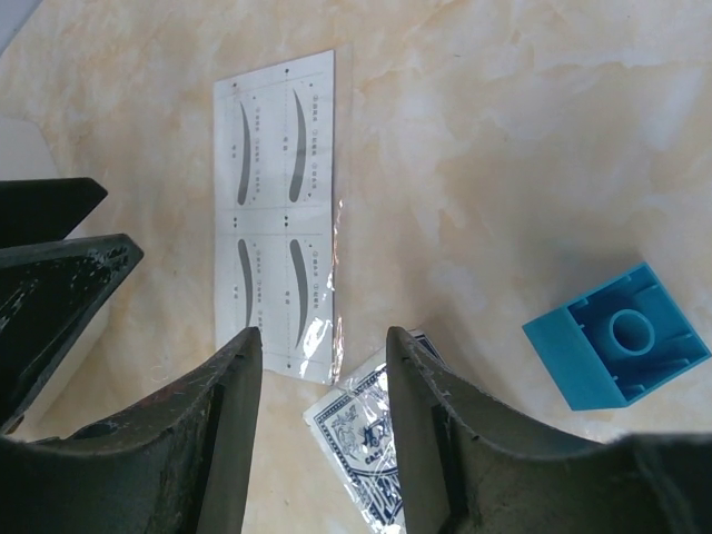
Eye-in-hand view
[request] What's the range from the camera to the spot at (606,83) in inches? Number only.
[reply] 6.2
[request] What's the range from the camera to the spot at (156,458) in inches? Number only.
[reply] 2.2
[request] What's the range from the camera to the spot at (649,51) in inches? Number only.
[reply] 5.9
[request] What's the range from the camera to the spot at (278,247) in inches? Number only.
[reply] 9.3
